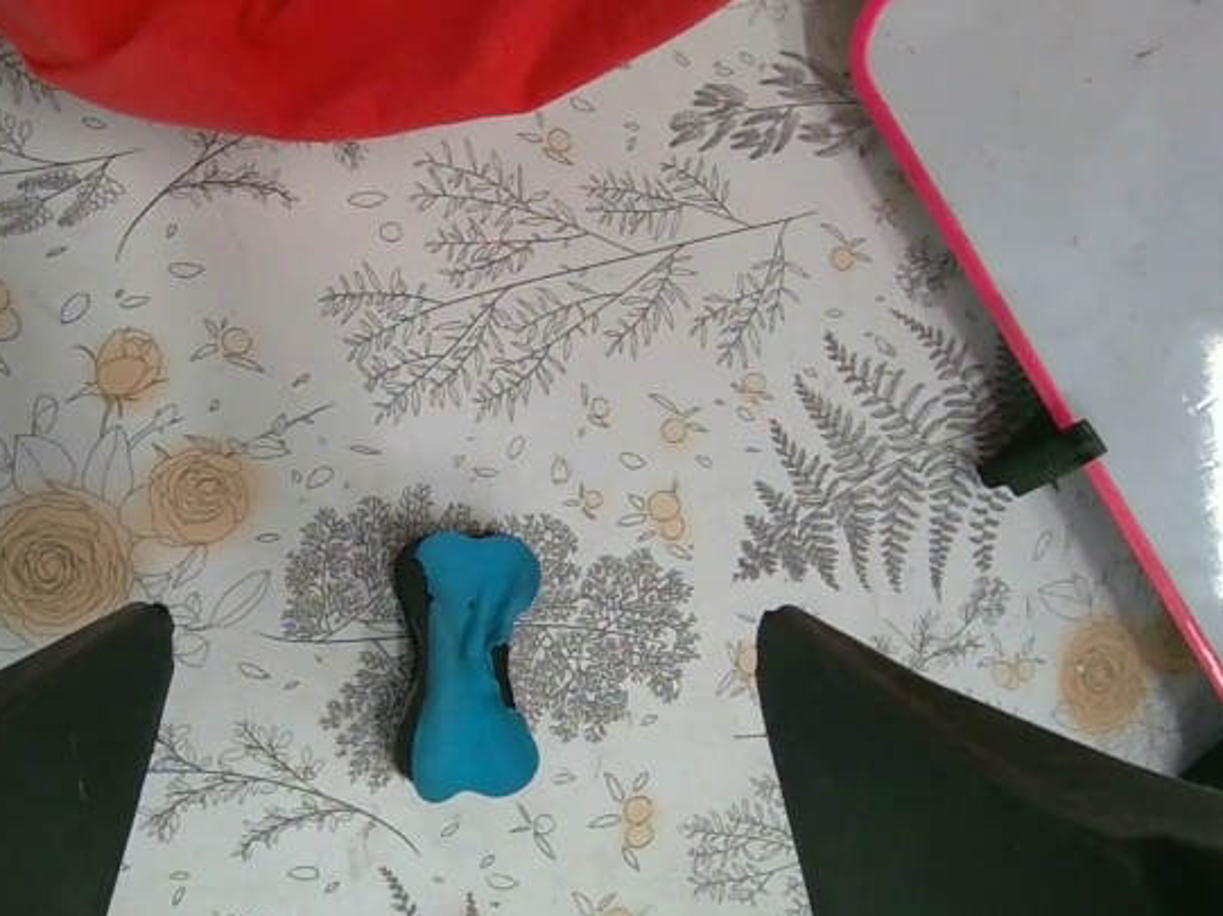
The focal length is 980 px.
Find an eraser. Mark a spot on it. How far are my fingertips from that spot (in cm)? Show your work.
Where the fingertips would meet: pixel (463, 626), depth ~ 14.9 cm
Eraser: pixel (469, 666), depth ~ 26.7 cm
Ahead = object depth - fingertip depth = 26.7 - 14.9 = 11.8 cm
Right of the fingertips ~ -0.1 cm
Down from the fingertips ~ 2.7 cm
Total distance = sqrt(ahead**2 + right**2 + down**2) = sqrt(11.8**2 + (-0.1)**2 + 2.7**2) = 12.1 cm
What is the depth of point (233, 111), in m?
0.206
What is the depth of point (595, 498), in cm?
30.1
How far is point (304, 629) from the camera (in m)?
0.274
